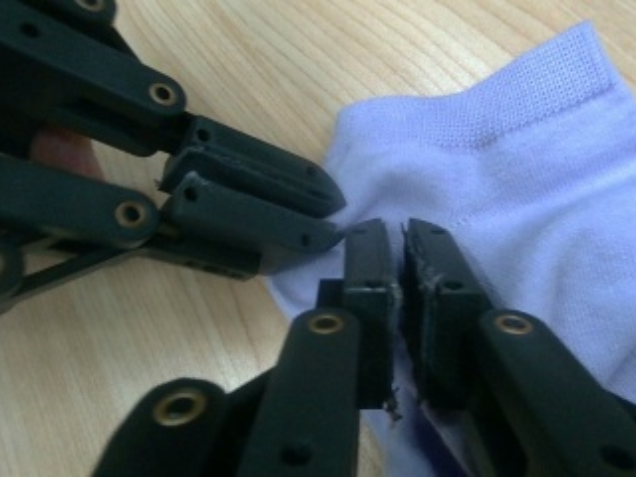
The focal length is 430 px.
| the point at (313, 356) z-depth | 6.1 cm |
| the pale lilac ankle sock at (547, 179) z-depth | 8.7 cm |
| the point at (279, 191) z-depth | 10.1 cm |
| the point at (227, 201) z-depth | 8.9 cm |
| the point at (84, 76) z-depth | 8.3 cm |
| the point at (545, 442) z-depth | 4.4 cm |
